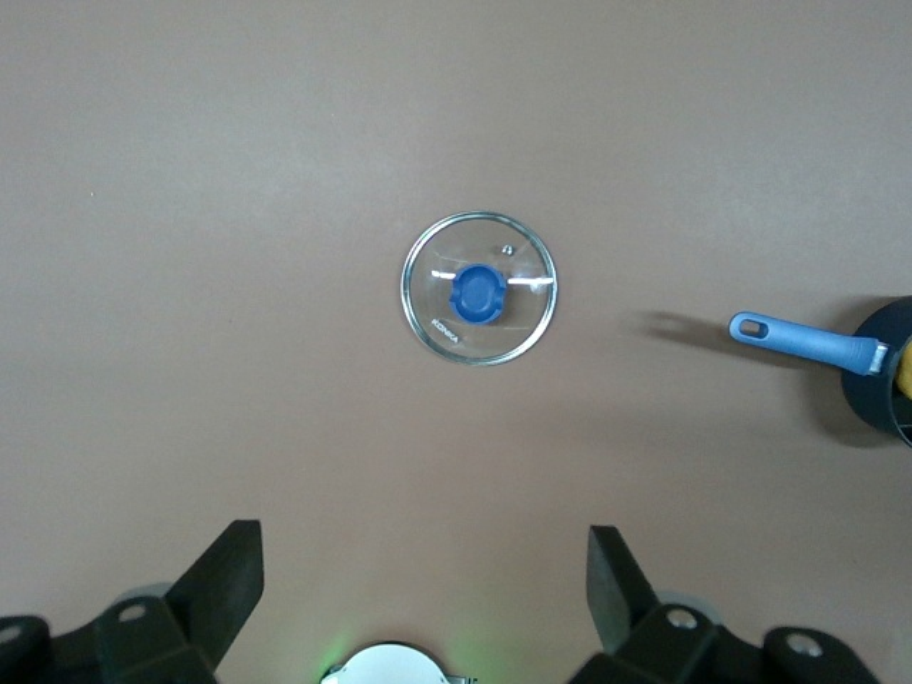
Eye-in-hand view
**Question:** What's the sideways correction so the jaws line up with the blue knob? [cm]
**Answer:** right: 2.9 centimetres

**Question:** For the gripper to line up with the blue knob, what vertical move in the gripper frame is needed? [cm]
**Answer:** up: 9.0 centimetres

**Question:** How much more must the gripper move forward for its fingers to be level with the blue knob? [cm]
**Answer:** 41.0 centimetres

